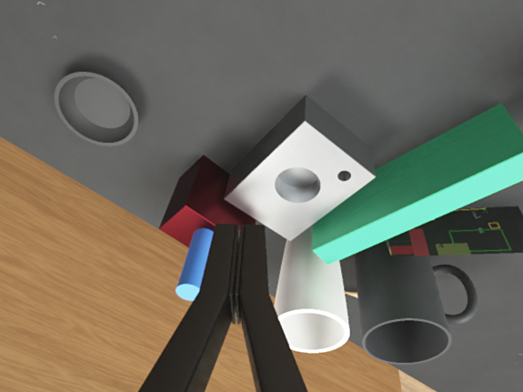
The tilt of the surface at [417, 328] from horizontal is 90 deg.
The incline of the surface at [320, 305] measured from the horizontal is 88 deg.
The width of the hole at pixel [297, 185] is 0.04 m.
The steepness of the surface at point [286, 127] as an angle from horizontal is 90 deg.
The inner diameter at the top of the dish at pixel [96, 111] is 0.07 m.
